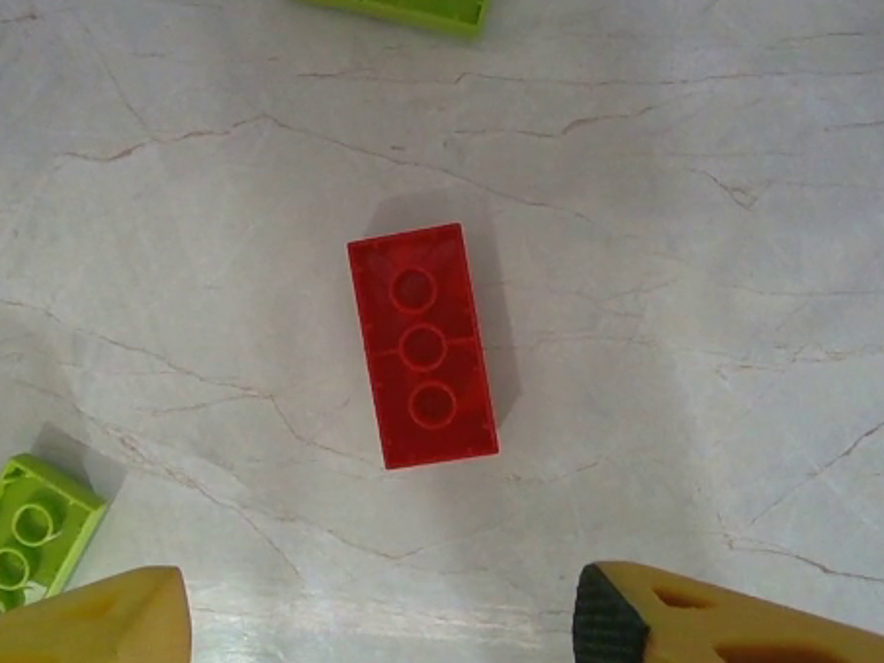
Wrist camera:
1. how far till the fingertips are even with the stray red brick near (423, 347)
(Unit: cm)
The stray red brick near (423, 347) is 12.0 centimeters ahead.
2. The stray red brick near (423, 347) right of the gripper? Return a boolean.
True
